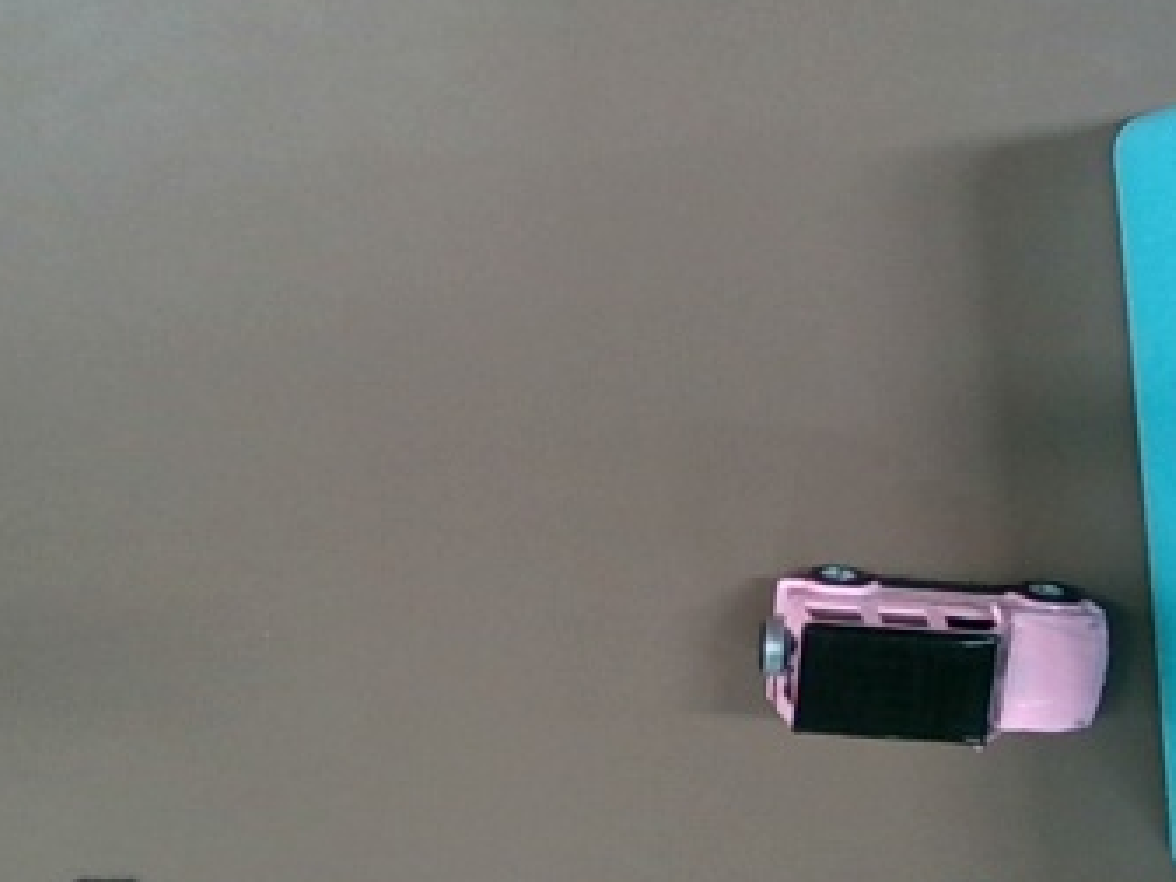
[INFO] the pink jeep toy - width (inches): 2.2
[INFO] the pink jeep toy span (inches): 5.0
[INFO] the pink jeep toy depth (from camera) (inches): 19.0
